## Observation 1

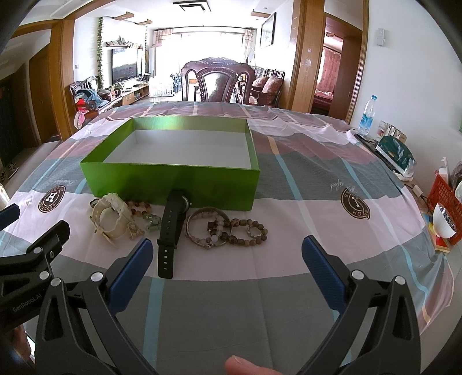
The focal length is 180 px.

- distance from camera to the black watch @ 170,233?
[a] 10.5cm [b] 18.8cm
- [b] 18.8cm
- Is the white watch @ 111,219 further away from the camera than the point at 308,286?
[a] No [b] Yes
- [b] Yes
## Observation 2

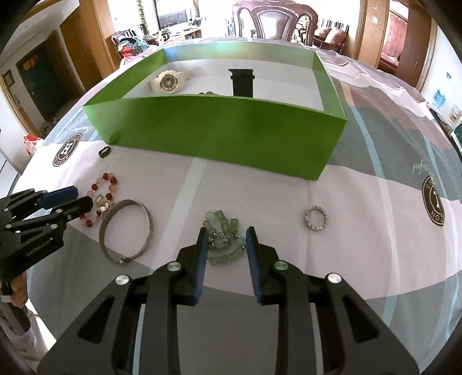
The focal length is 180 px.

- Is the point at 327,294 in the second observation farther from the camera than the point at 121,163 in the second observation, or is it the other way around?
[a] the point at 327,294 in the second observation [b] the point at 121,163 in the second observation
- [b] the point at 121,163 in the second observation
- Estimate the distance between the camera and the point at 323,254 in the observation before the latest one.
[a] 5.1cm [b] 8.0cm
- [b] 8.0cm
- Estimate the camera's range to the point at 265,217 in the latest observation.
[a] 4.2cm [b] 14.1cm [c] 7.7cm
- [b] 14.1cm
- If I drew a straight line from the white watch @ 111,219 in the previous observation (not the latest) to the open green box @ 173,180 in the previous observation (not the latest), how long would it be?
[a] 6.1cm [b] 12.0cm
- [b] 12.0cm
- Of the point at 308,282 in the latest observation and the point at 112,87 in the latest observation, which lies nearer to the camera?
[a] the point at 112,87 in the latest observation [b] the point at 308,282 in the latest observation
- [b] the point at 308,282 in the latest observation
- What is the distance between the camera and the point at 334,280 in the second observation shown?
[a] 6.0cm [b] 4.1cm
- [a] 6.0cm
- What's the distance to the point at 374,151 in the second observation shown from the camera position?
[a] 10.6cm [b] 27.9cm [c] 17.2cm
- [c] 17.2cm
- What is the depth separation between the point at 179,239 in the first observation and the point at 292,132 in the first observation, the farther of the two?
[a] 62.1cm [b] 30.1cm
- [b] 30.1cm
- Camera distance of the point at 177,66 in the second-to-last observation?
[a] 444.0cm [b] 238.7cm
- [a] 444.0cm
